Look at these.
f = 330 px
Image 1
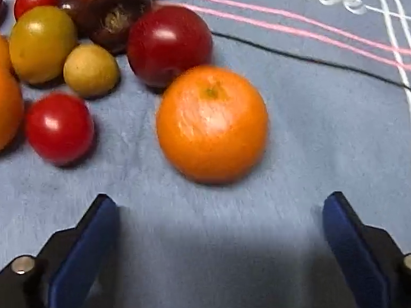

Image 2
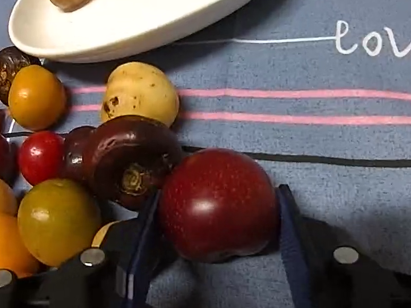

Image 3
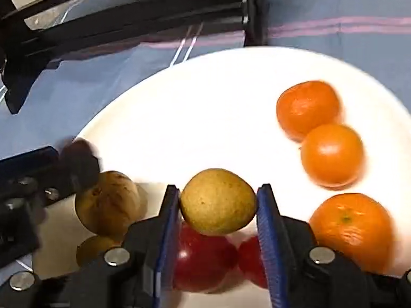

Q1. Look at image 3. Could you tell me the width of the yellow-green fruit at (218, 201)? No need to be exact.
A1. approx. 26 mm

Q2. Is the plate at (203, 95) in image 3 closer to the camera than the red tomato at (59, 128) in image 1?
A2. no

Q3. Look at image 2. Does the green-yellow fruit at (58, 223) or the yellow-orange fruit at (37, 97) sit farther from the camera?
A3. the yellow-orange fruit

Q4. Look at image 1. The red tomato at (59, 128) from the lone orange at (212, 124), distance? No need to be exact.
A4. approx. 62 mm

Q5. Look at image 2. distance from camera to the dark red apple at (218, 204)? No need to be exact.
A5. approx. 96 mm

